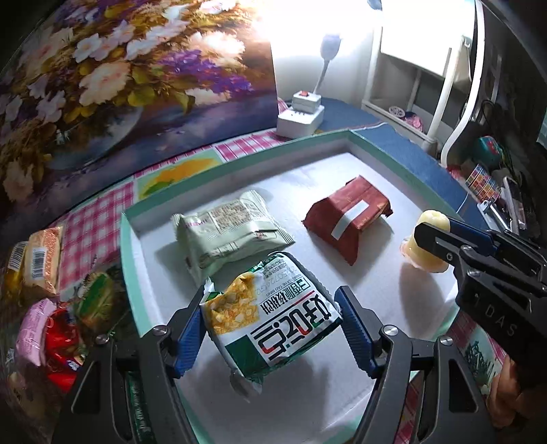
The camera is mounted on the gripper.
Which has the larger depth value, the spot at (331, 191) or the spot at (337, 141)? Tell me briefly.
My answer is the spot at (337, 141).

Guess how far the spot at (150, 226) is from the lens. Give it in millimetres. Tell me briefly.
181 mm from the camera.

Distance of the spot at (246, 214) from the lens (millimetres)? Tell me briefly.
169 mm or so.

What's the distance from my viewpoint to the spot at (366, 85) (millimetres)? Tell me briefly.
Looks like 419 mm.

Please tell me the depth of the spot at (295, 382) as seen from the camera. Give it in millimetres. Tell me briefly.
About 112 mm.

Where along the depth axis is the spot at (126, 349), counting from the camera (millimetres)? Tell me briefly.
62 mm or so.

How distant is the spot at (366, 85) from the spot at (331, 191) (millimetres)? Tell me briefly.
About 453 mm, straight-line.

